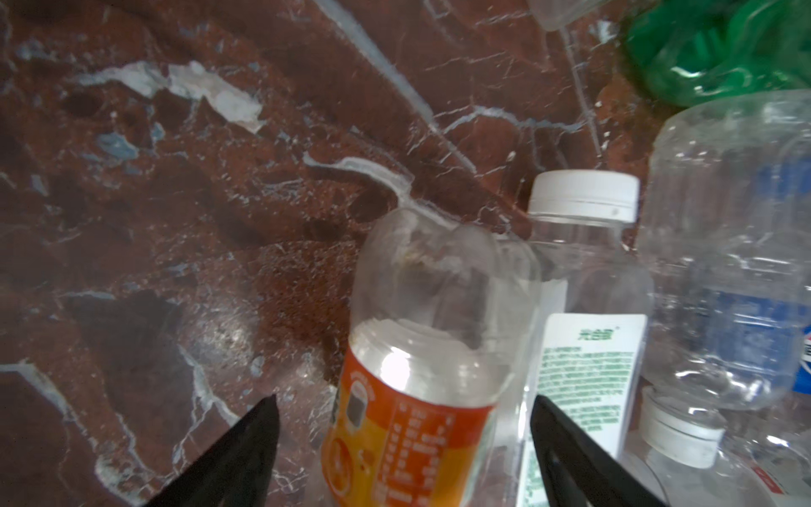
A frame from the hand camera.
Q: If the left and right halves of the photo were swapped, would the green-and-white label near column 589, row 351 end up in the right half?
A: no
Q: If you index the photo as a matrix with rows counted from the top, does the green-and-white label near column 589, row 351 sit in an earlier row than the crushed green bottle near column 708, row 50?
A: no
Q: Would lifting the crushed green bottle near column 708, row 50 straight up in the picture leave it on the right side of the image?
A: yes
